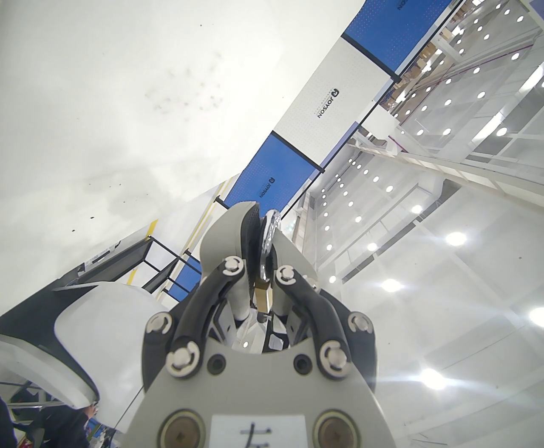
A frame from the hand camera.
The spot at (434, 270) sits 664 centimetres from the camera.
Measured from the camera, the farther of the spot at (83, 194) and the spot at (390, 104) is the spot at (390, 104).
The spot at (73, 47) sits 9 centimetres from the camera.
